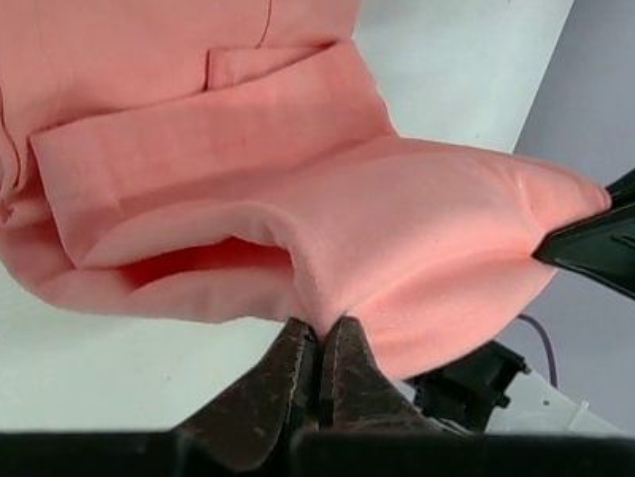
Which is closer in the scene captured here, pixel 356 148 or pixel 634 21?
pixel 356 148

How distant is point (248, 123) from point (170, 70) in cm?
4.5

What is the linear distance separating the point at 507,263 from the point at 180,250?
0.421 feet

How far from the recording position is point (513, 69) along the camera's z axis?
2.015ft

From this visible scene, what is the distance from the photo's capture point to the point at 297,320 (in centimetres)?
13.8

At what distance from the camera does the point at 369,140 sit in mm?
324

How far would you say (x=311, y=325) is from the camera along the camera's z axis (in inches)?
5.63

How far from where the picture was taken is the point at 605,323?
800mm

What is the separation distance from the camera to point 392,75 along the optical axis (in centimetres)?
42.5

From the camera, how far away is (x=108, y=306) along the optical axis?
0.708 feet

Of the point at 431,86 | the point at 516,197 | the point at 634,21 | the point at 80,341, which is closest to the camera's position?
the point at 516,197

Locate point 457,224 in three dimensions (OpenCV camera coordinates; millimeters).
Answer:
(48, -5, 210)

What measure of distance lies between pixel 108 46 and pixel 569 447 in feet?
0.741

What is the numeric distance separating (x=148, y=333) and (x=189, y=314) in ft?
0.553

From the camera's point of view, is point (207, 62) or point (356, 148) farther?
point (356, 148)

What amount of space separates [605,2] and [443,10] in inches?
14.94

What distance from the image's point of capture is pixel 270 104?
0.978 feet

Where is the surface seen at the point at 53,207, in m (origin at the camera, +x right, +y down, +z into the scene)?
(-0.093, -0.011, 0.224)

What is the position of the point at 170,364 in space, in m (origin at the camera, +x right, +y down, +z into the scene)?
(-0.088, 0.076, 0.377)

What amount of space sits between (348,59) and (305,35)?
1.16 inches

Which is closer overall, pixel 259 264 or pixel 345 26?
pixel 259 264

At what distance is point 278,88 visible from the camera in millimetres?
301

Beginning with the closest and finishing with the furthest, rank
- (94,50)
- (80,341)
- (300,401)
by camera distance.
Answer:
(300,401)
(94,50)
(80,341)
